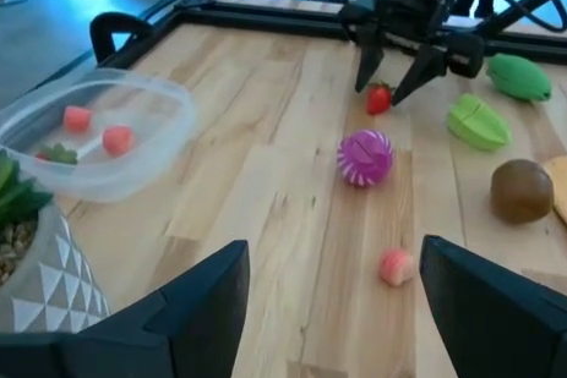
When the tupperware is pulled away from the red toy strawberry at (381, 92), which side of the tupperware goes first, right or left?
left
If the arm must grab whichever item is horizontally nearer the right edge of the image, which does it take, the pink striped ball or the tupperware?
the pink striped ball
